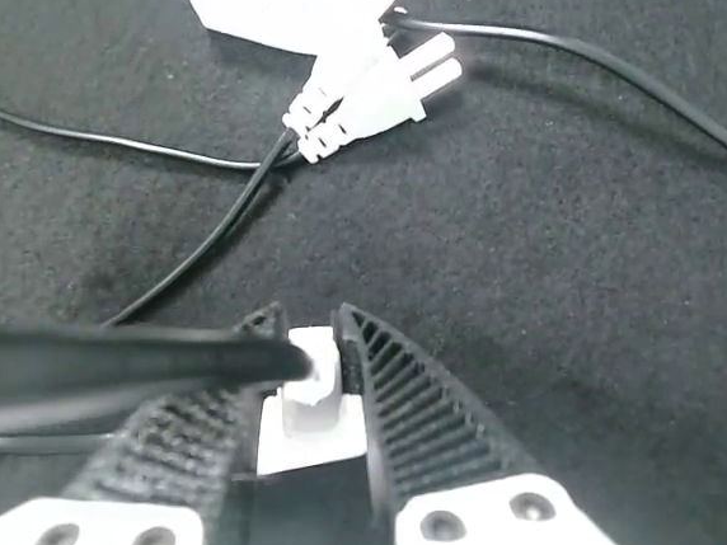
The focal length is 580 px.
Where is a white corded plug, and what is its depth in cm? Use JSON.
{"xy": [384, 98], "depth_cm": 16.3}
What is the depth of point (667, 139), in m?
0.166
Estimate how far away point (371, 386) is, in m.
0.104
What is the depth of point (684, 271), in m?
0.156
